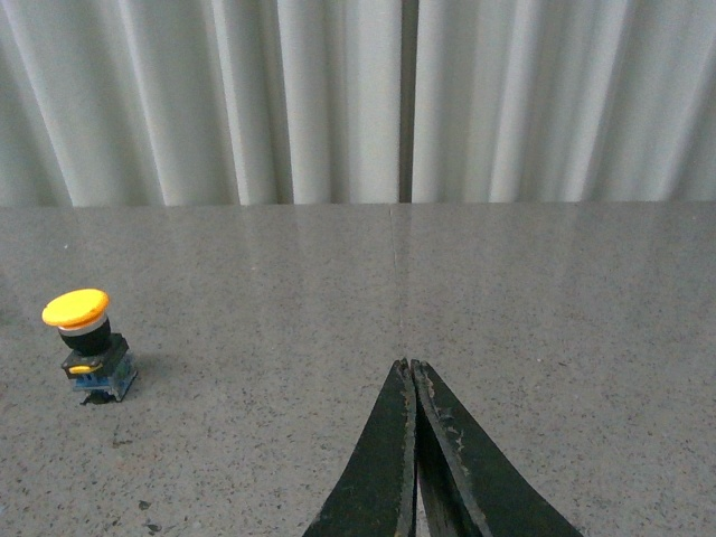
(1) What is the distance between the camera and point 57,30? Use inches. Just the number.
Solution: 21.8
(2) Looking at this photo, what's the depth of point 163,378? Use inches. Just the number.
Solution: 13.2
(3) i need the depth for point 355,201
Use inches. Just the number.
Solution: 27.0
